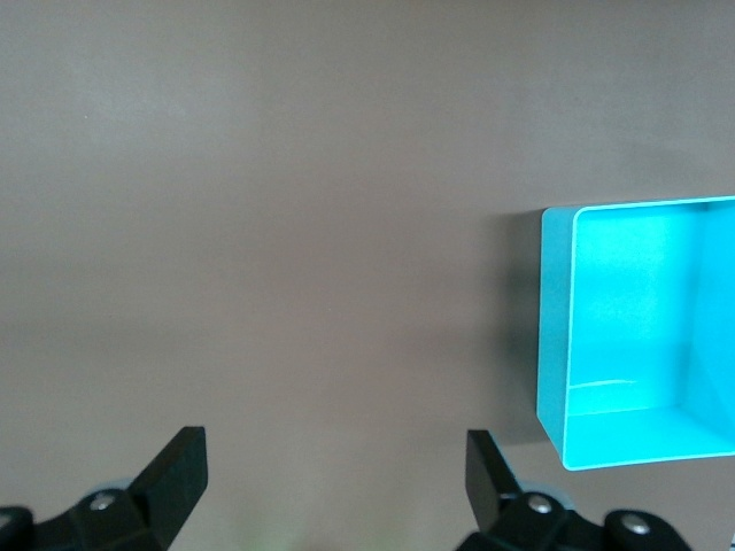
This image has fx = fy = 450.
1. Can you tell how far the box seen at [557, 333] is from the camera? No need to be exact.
0.54 m
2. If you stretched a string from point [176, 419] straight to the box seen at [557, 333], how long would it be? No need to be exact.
0.51 m
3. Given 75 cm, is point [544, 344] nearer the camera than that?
yes
